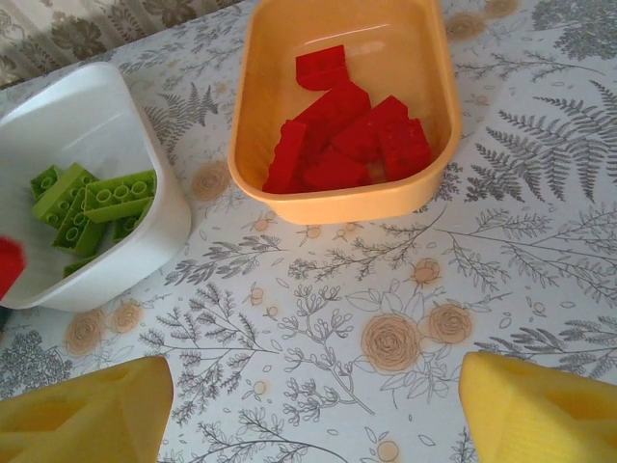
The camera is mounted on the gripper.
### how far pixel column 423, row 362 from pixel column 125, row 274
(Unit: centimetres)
23.5 cm.

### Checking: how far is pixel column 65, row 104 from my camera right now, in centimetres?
40.2 cm.

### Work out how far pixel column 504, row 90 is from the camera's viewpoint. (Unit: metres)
0.317 m.

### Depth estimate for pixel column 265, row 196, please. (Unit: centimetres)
25.2 cm.

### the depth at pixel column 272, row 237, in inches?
12.4 in.

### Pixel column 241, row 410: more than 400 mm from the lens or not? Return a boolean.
False

